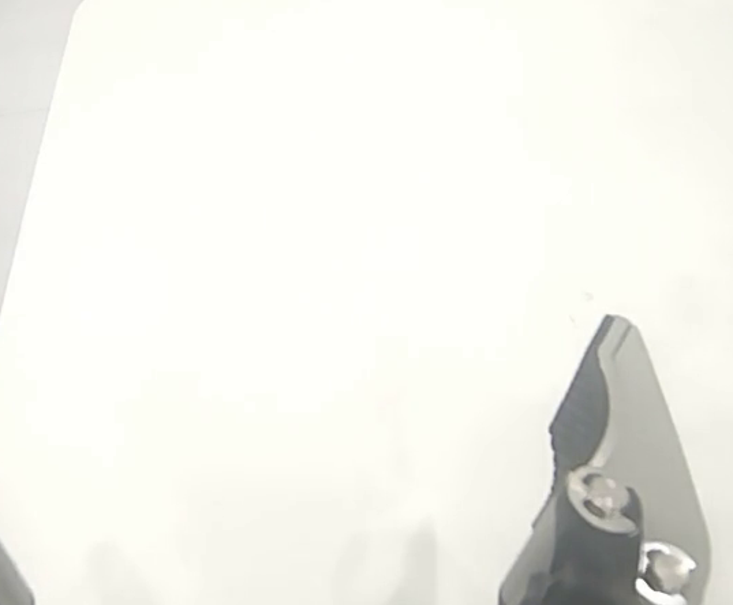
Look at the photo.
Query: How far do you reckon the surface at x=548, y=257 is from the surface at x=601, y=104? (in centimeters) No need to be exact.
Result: 12 cm
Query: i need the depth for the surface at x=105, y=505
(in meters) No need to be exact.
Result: 0.28 m
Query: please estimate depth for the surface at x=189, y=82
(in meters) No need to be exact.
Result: 0.43 m
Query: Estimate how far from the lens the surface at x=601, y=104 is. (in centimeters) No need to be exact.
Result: 40 cm
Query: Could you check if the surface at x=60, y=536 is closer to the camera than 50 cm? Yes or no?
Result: yes
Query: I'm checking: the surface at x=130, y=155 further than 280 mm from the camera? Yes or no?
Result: yes
